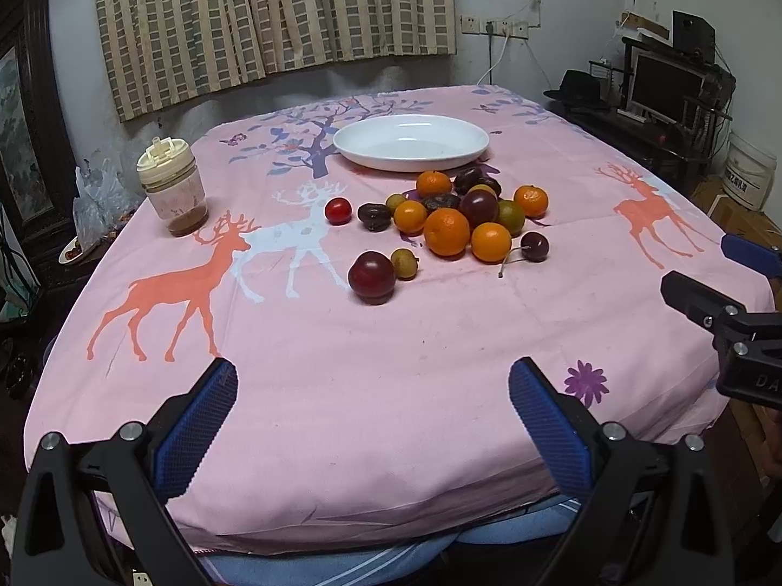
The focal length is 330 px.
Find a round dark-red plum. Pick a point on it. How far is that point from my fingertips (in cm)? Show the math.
Where the fingertips would meet: pixel (371, 356), depth ≈ 13.1 cm
Round dark-red plum: pixel (371, 277), depth ≈ 27.0 cm
Forward = object depth - fingertip depth = 27.0 - 13.1 = 13.9 cm
Right of the fingertips ≈ 0.0 cm
Down from the fingertips ≈ -2.8 cm
Total distance = √(forward² + right² + down²) = √(13.9² + 0.0² + (-2.8)²) = 14.2 cm
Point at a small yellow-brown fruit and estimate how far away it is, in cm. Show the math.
Position in the image: (403, 262)
Edges: (401, 248), (410, 279)
Apparent size = √((410 - 401)² + (279 - 248)²) = 32 px
Real size ≈ 2.9 cm
Depth = focal length × real size / apparent size = 330 × 2.9 / 32 = 29.9 cm
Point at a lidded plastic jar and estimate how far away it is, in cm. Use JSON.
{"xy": [171, 185], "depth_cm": 36.0}
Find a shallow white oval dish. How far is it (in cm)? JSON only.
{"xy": [411, 143], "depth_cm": 55.9}
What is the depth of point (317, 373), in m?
0.229
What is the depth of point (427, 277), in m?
0.301
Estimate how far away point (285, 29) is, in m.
0.982
